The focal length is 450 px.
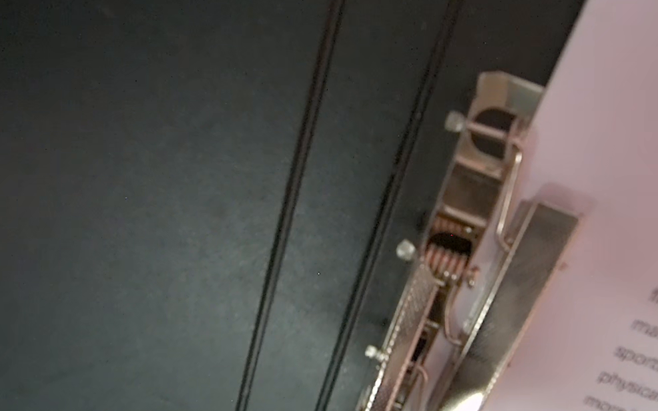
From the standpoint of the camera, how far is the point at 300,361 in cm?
10.7

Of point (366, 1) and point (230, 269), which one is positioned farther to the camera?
point (230, 269)

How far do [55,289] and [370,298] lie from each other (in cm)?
8.0

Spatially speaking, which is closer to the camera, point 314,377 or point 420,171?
point 420,171

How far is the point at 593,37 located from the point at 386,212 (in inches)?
1.80

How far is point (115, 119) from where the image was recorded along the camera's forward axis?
0.099 m

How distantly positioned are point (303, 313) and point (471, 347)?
38 millimetres

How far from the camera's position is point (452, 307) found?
0.091m

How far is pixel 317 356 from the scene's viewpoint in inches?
4.15

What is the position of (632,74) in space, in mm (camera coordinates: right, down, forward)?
(51, -20, 73)

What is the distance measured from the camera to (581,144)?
0.078 m

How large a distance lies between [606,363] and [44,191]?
0.129m

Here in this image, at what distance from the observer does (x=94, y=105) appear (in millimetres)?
99

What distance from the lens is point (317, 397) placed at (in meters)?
0.109

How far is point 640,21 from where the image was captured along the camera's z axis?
70 mm

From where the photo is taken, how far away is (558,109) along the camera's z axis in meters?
0.077

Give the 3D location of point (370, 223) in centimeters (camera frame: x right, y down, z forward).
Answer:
(0.9, 0.4, 9.2)

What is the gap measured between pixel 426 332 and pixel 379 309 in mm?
11

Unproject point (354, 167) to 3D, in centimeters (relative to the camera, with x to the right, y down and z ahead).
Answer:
(0.5, -0.7, 9.0)

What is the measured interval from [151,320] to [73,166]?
38 millimetres

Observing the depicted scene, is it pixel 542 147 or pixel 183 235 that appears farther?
pixel 183 235
